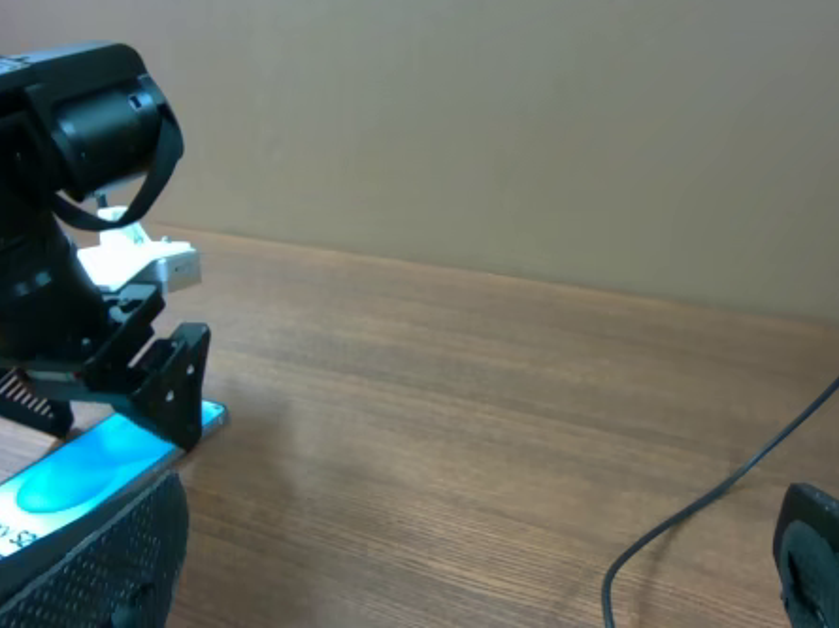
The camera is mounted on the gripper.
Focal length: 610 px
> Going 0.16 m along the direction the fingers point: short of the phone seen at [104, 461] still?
Yes
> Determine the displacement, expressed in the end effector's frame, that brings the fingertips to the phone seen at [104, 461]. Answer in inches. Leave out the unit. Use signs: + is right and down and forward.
-8.9, 6.8, 8.3
